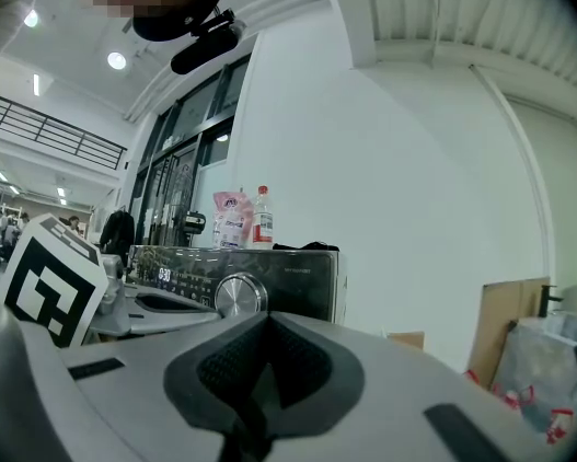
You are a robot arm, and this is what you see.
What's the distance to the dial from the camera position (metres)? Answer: 0.171
